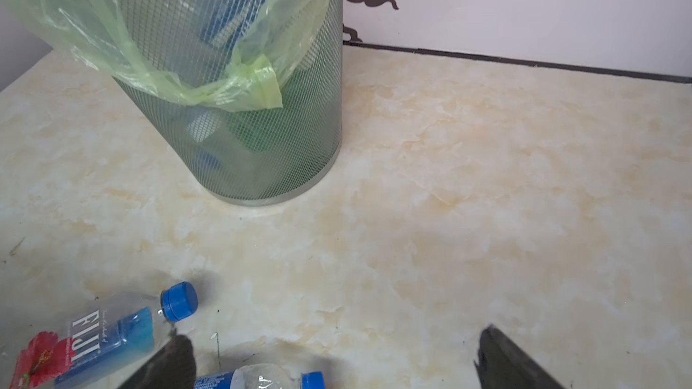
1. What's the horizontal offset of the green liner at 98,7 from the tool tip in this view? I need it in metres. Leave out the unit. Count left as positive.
+0.125
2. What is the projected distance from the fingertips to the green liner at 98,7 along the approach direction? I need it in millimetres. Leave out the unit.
128
